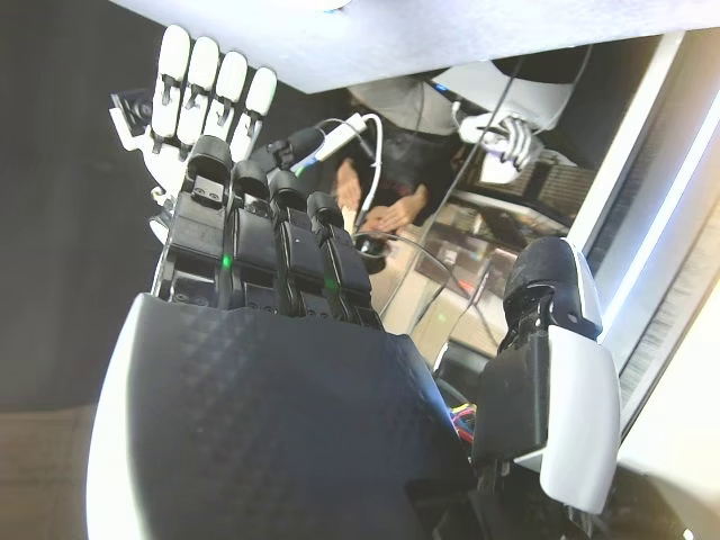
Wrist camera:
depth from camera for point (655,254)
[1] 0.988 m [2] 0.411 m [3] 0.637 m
2
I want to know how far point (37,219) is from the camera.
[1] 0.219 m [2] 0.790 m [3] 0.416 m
2
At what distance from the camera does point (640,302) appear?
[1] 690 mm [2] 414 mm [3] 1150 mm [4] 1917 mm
2
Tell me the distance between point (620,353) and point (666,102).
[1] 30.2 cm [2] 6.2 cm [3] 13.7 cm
1
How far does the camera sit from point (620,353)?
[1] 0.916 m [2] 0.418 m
2
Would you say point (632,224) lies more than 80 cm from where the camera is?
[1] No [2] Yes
1
